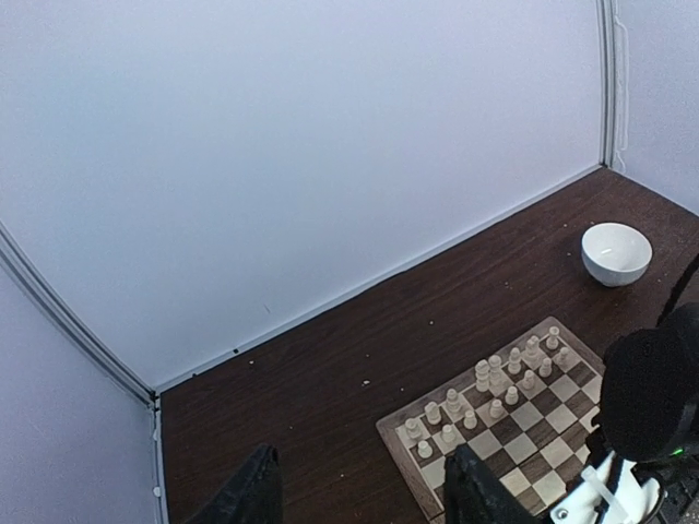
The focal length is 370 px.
How far must the end effector move forward until its tips are level with the board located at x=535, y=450? A rough figure will do. Reply in plain English.
Answer:
About 17 centimetres.
to point at the board how must the gripper move in left right and up down
A rough figure will do. Reply in plain English.
Answer:
19 centimetres right and 24 centimetres down, roughly.
